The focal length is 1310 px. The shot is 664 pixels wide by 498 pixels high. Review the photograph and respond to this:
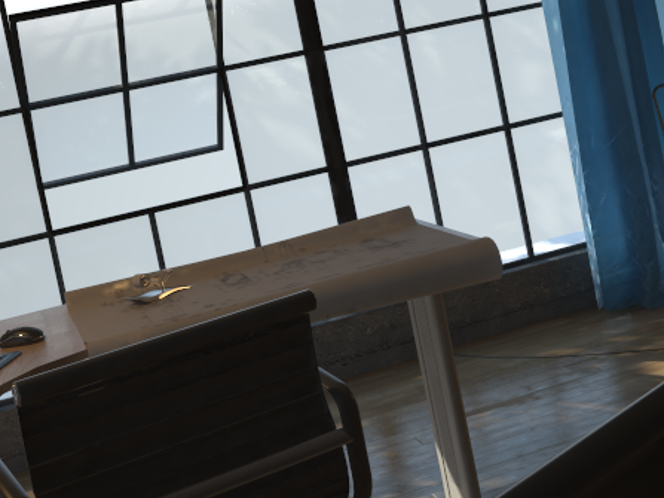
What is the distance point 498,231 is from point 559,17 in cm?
1000

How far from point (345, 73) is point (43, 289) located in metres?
4.82

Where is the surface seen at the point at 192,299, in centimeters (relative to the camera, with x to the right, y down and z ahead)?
(-30, 10, 288)

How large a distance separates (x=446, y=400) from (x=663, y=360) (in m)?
1.31

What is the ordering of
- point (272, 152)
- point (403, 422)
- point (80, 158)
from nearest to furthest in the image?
point (403, 422) < point (272, 152) < point (80, 158)

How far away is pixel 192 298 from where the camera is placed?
2901mm

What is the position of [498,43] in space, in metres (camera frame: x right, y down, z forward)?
(2.01, -2.47, 15.63)

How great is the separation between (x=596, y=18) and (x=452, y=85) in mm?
11190

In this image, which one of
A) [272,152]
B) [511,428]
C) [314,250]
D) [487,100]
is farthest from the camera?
[272,152]

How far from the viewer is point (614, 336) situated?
180 inches

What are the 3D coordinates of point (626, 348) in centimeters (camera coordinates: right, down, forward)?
(98, 33, 440)

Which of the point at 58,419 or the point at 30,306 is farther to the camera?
the point at 30,306

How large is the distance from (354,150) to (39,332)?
13.4 meters

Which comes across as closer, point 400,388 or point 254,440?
point 254,440

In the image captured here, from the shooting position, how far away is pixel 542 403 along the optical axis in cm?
404

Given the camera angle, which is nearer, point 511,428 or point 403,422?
point 511,428

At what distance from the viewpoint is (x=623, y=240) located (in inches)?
190

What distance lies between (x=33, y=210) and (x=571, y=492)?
1743 cm

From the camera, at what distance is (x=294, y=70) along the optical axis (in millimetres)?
16590

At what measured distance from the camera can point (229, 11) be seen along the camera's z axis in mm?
17517

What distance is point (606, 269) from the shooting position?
4809 millimetres

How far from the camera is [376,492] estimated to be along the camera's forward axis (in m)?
3.63

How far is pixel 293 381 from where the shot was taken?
2177 mm
